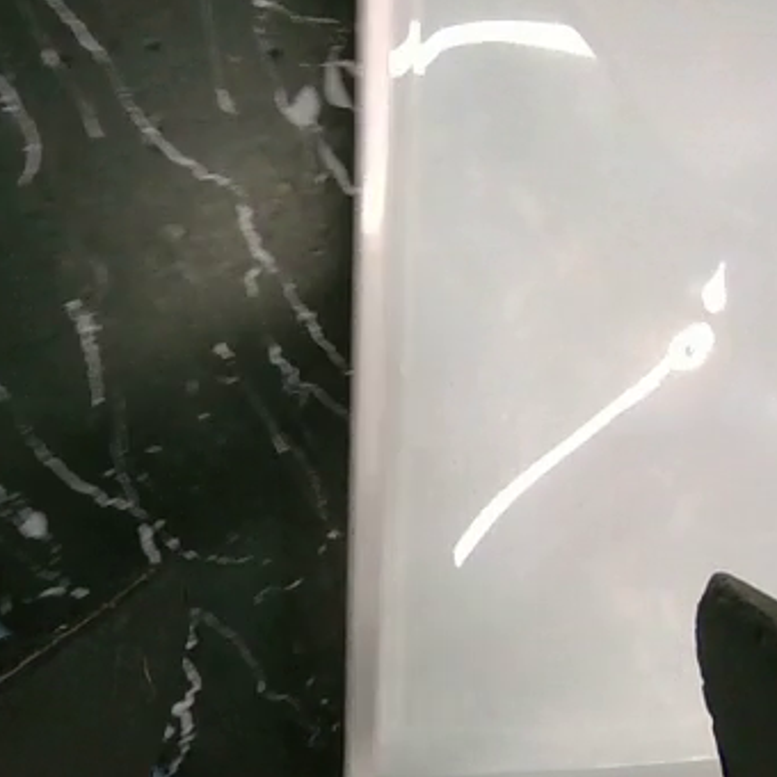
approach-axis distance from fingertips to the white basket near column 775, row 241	13.9 cm
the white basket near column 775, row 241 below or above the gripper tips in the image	above
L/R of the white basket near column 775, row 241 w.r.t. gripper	right
